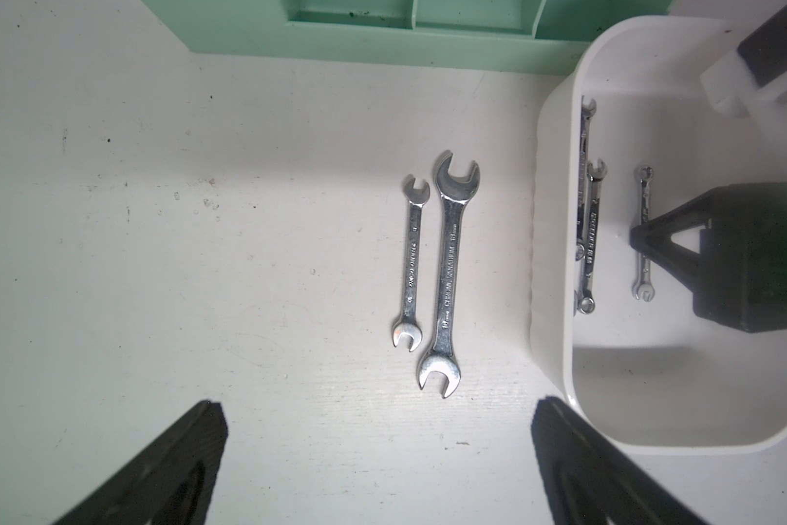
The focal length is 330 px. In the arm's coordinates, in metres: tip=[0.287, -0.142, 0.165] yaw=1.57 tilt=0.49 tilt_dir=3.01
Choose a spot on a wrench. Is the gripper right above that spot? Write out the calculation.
Wrench: at (404, 328)
Going straight down, the gripper lands at: (369, 301)
Error right in the image ≈ 0.027 m
Error up in the image ≈ -0.020 m
Image right, in the arm's axes = (cos(yaw), sin(yaw)) = (cos(1.57), sin(1.57)) = (0.001, 1.000)
Image up, in the arm's axes = (-sin(yaw), cos(yaw)) = (-1.000, 0.001)
Move = error right × image right + error up × image up = 0.027 × (0.001, 1.000) + (-0.020) × (-1.000, 0.001) = (0.020, 0.027) m
New position = tip + move = (0.287, -0.142) + (0.020, 0.027) = (0.307, -0.115) m
Length of the move = √(0.020² + 0.027²) = 0.034 m
Lined up (within 0.02 m)? 0.034 ≥ 0.02, so no
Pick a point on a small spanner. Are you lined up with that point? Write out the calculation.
Small spanner: at (596, 172)
Going straight down, the gripper lands at: (369, 301)
Error right in the image ≈ 0.180 m
Error up in the image ≈ 0.092 m
Image right, in the arm's axes = (cos(yaw), sin(yaw)) = (cos(1.57), sin(1.57)) = (0.001, 1.000)
Image up, in the arm's axes = (-sin(yaw), cos(yaw)) = (-1.000, 0.001)
Move = error right × image right + error up × image up = 0.180 × (0.001, 1.000) + 0.092 × (-1.000, 0.001) = (-0.092, 0.180) m
New position = tip + move = (0.287, -0.142) + (-0.092, 0.180) = (0.195, 0.038) m
Length of the move = √((-0.092)² + 0.180²) = 0.202 m
Lined up (within 0.02 m)? 0.202 ≥ 0.02, so no
